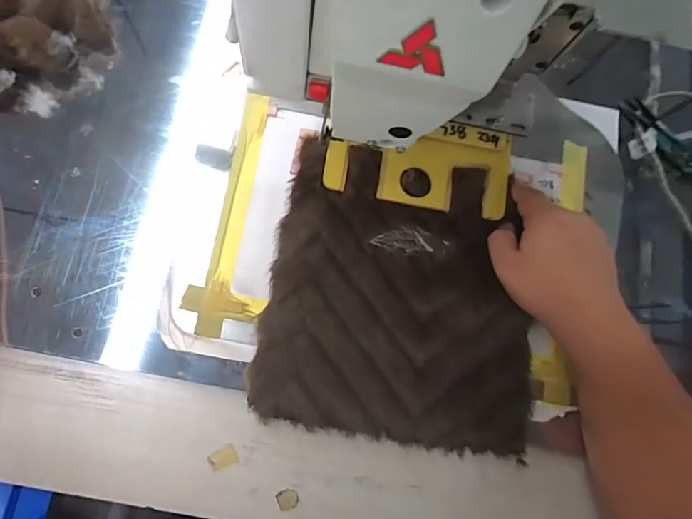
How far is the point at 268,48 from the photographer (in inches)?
9.96

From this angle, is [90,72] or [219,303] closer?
[219,303]

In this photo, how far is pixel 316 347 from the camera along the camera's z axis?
37.6 centimetres

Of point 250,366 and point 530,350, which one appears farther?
point 530,350

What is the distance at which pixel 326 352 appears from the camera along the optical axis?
37.7 centimetres

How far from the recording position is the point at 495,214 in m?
0.430

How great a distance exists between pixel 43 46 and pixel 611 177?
0.592m

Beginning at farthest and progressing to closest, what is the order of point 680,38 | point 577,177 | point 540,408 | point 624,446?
point 680,38, point 577,177, point 540,408, point 624,446

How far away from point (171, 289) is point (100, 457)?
16.1 cm

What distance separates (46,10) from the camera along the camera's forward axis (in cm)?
38.2

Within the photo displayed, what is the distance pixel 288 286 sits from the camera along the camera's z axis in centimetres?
38.1

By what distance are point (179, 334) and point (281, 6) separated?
281 mm

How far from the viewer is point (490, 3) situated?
20.6 centimetres

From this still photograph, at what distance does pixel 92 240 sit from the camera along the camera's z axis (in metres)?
0.380

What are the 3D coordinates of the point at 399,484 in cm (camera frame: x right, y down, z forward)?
(4.8, 20.8, 39.6)

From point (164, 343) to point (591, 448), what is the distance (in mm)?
387

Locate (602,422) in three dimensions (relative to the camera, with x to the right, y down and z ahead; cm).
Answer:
(21.1, 13.5, 37.2)

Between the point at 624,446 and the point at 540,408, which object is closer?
the point at 624,446

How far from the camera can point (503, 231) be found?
0.412m

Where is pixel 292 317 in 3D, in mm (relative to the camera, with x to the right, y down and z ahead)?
(-49, 52, 377)

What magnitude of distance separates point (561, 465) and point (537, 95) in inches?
14.25

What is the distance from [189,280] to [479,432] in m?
0.295

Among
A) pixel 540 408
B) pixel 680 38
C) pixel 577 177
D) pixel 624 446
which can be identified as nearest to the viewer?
pixel 624 446
